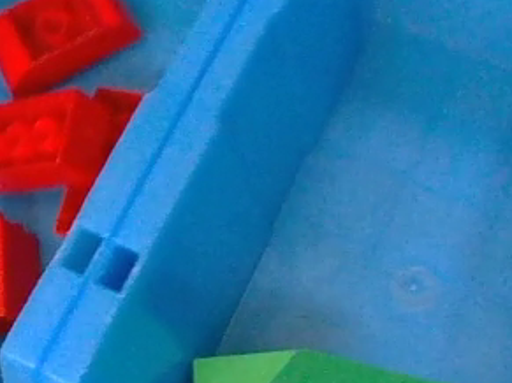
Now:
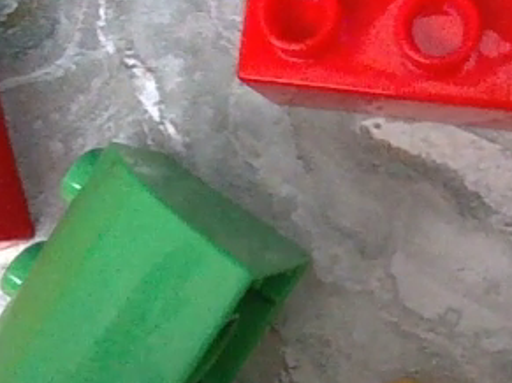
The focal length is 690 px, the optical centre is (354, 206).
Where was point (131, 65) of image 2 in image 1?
out of view
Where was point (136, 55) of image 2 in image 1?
out of view
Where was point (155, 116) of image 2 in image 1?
out of view
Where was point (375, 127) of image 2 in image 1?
out of view
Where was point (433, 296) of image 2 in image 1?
out of view
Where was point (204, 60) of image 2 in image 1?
out of view
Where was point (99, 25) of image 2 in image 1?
out of view
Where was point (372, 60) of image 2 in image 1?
out of view
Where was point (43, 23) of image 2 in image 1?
out of view
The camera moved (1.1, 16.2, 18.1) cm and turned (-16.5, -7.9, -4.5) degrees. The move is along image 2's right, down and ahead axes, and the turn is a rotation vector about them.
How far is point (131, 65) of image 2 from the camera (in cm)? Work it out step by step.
In image 1: out of view, so can't triangulate
Depth by eye ≈ 10.5 cm
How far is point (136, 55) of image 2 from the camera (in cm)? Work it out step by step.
In image 1: out of view, so can't triangulate
Depth by eye ≈ 10.5 cm
